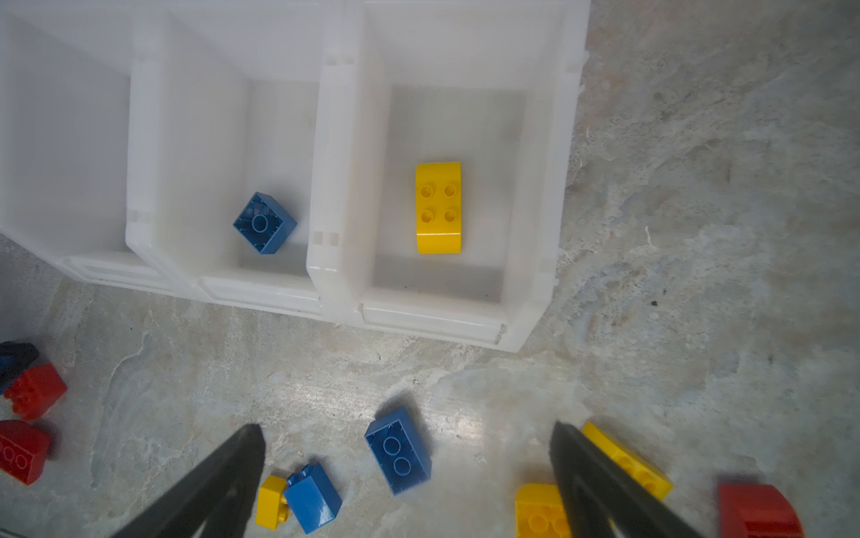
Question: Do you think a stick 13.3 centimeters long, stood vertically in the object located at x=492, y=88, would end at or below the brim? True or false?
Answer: false

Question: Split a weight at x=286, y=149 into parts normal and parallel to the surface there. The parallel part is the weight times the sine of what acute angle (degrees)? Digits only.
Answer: 1

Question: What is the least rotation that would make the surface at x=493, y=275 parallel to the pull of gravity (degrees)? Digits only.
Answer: 88

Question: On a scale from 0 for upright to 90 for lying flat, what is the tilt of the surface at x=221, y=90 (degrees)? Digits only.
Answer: 4

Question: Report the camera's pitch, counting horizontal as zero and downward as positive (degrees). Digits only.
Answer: 84

